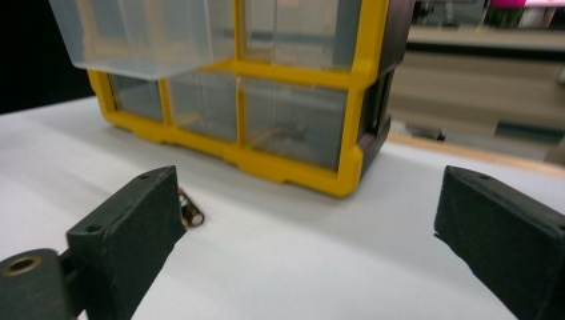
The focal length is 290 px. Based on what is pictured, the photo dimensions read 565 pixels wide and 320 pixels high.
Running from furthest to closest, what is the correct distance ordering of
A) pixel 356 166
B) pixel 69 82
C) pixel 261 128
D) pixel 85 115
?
1. pixel 69 82
2. pixel 85 115
3. pixel 261 128
4. pixel 356 166

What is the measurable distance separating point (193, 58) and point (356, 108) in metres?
0.146

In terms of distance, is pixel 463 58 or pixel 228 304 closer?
pixel 228 304

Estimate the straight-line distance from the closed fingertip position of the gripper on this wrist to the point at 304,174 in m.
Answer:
0.175

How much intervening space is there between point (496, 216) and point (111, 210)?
95mm

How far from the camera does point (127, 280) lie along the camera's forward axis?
66mm

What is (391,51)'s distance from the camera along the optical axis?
265 mm

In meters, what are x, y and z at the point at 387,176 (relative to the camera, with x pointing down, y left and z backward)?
(0.019, -0.120, -0.331)

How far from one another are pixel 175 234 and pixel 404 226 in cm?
21.6

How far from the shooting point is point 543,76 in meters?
1.176

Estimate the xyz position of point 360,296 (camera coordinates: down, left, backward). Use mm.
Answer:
(89, -51, -187)

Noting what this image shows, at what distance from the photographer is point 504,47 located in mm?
1083

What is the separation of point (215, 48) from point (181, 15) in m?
0.045

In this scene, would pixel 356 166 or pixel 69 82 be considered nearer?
pixel 356 166

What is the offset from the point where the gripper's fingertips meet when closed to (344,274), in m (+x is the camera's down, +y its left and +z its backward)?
(0.074, -0.035, -0.091)

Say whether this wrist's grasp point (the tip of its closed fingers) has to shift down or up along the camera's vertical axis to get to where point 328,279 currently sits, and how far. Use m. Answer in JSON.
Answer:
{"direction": "down", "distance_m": 0.076}

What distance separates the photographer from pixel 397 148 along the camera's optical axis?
1.308ft

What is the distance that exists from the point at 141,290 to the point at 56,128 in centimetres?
50.2

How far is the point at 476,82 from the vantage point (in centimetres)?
127.8

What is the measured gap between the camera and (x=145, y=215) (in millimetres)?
74

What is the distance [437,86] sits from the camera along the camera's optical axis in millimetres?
1358

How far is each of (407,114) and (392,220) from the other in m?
1.376

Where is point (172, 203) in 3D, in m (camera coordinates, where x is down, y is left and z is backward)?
(0.013, 0.033, -0.087)

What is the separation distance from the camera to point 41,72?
1.079 m

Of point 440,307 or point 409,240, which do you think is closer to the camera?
point 440,307

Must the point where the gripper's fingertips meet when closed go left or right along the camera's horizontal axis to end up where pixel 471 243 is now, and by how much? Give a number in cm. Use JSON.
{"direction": "right", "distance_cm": 4.5}

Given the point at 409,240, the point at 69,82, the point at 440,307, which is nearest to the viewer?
the point at 440,307
